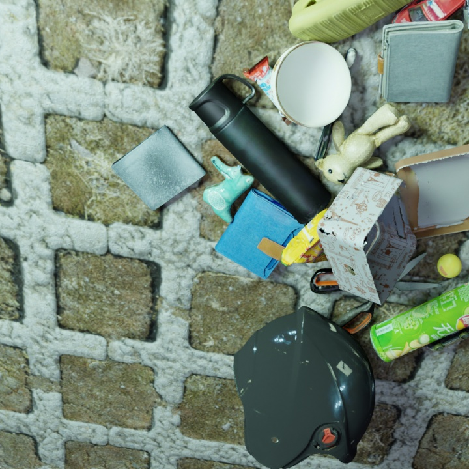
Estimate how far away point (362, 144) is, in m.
0.845
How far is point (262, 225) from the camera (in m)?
0.960
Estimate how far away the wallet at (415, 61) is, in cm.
80.8
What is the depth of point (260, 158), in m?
0.852
